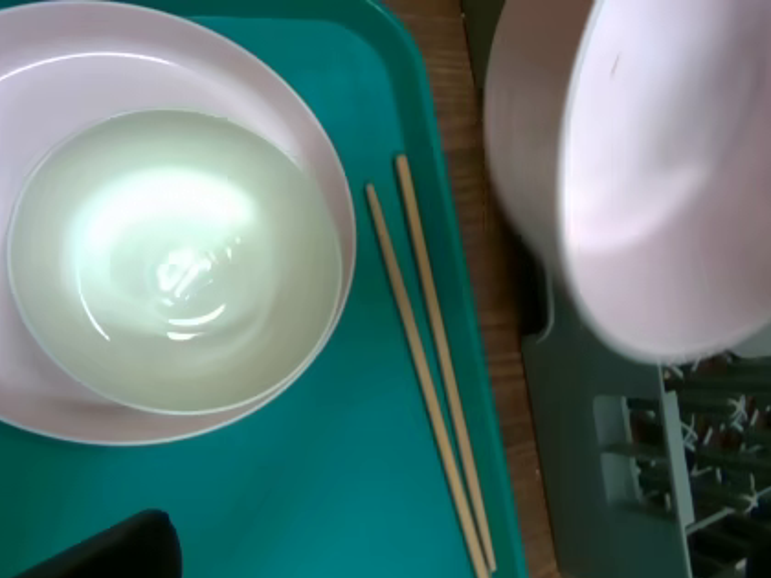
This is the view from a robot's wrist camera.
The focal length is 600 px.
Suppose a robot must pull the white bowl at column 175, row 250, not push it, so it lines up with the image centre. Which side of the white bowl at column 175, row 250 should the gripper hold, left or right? right
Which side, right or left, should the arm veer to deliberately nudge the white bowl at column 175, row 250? left
